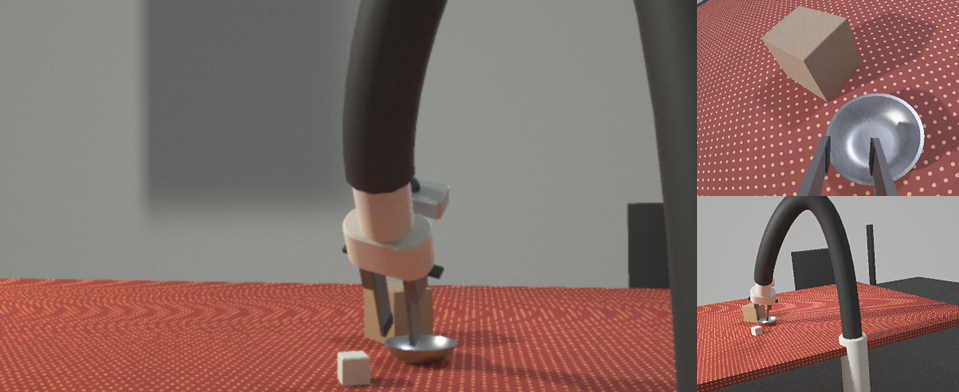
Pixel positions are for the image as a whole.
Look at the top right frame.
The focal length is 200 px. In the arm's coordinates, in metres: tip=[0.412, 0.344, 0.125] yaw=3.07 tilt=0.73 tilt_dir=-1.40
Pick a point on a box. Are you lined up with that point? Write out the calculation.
Box: pixel (814, 50)
Where the gripper would land if it went straight down: (856, 158)
Offset right in the image ≈ -0.027 m
Offset up in the image ≈ 0.077 m
Image right, in the arm's axes = (cos(yaw), sin(yaw)) = (cos(3.07), sin(3.07)) = (-0.997, 0.072)
Image up, in the arm's axes = (-sin(yaw), cos(yaw)) = (-0.072, -0.997)
Move = offset right × image right + offset up × image up = -0.027 × (-0.997, 0.072) + 0.077 × (-0.072, -0.997) = (0.021, -0.079) m
Goal = tip + move = (0.412, 0.344) + (0.021, -0.079) = (0.433, 0.265) m
Length of the move = √(0.021² + (-0.079)²) = 0.082 m
Lined up (within 0.02 m)? 0.082 ≥ 0.02, so no
